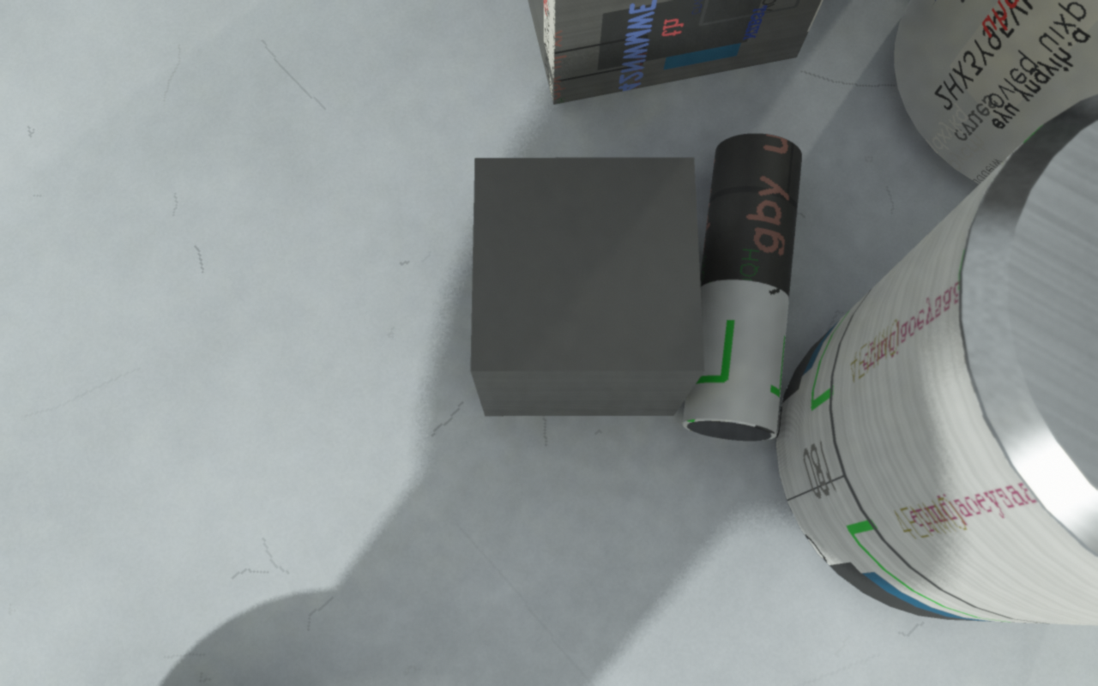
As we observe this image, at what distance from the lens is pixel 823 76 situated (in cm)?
25.0

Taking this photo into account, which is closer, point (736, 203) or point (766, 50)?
point (736, 203)

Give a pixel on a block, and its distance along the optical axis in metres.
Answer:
[585,285], 0.187 metres

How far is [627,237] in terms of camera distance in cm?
19.0

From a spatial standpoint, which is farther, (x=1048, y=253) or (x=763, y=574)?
(x=763, y=574)

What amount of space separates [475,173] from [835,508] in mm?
98

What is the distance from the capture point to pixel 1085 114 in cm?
12.7

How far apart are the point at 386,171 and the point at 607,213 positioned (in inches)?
3.00

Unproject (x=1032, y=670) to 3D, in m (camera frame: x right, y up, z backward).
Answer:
(0.108, -0.073, -0.211)

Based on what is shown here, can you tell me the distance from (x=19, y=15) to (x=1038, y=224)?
255 millimetres

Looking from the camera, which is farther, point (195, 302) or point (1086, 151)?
point (195, 302)

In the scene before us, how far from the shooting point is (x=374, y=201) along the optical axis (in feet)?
0.789

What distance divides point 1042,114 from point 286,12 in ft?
0.618

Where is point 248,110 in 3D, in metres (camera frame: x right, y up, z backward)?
(-0.078, 0.061, -0.247)

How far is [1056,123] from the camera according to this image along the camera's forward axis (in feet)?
0.420

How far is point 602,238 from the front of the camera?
0.622 ft

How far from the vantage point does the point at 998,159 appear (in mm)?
224

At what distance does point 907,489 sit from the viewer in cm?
15.0
